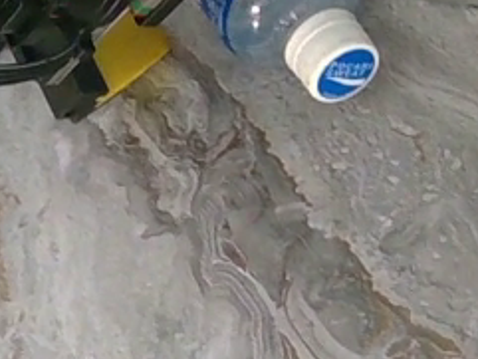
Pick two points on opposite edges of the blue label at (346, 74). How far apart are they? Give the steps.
Actual size ≈ 2.4 cm
Opposite edges: (325, 96), (371, 50)
Apparent size = √((371 − 325)² + (96 − 50)²) = 65 px
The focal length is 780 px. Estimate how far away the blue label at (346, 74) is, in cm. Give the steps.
Distance = focal length × actual size ÷ apparent size = 780 × 2.4 ÷ 65 = 28.8 cm
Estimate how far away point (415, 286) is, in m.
0.279
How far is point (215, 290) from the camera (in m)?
0.307
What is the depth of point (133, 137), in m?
0.360
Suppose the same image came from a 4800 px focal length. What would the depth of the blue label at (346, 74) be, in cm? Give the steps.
Distance = focal length × actual size ÷ apparent size = 4800 × 2.4 ÷ 65 = 177.2 cm
